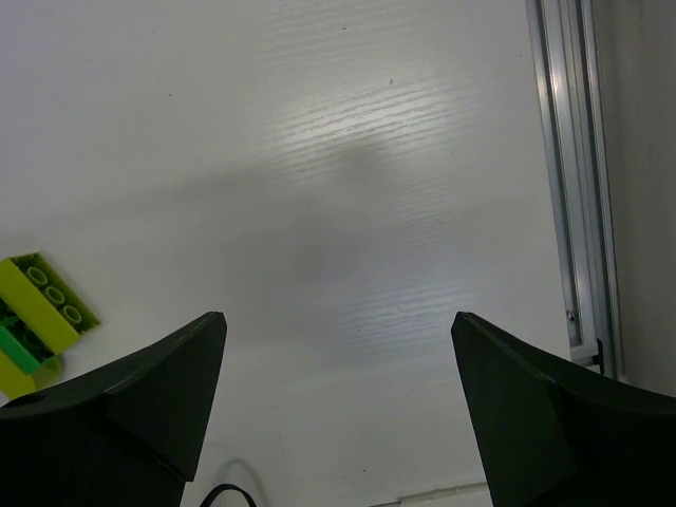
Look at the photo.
Would a leftward swipe starting at the metal rail at <570, 180>, as seen by the camera, head toward the yellow-green brick at <48, 301>?
yes

If the camera turned away from the metal rail at <570, 180> by mistake, from which edge of the view would the metal rail at <570, 180> leave, right or left?
right

If you kept only the pixel columns with index below width / 2, would the yellow-green brick at <48, 301> still be visible?
yes

